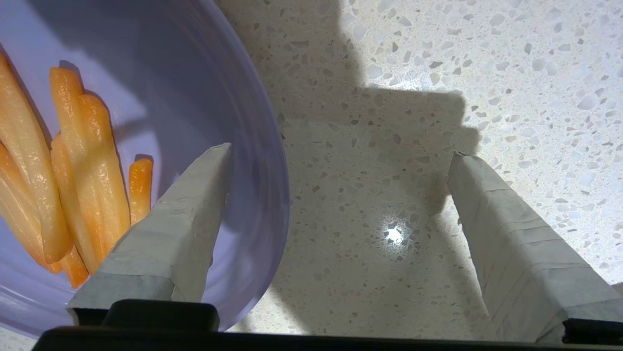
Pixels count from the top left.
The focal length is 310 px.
(1) Between the point at column 324, row 81 and the point at column 601, row 293, what's closest to the camera?
Solution: the point at column 601, row 293
(2) depth from camera for the point at column 492, row 227
Answer in cm. Round it.
Solution: 9 centimeters
(3) The point at column 100, row 208 vs the point at column 122, row 284: how much deeper into the scene is the first? Answer in cm. Round it.
Solution: 8 centimeters
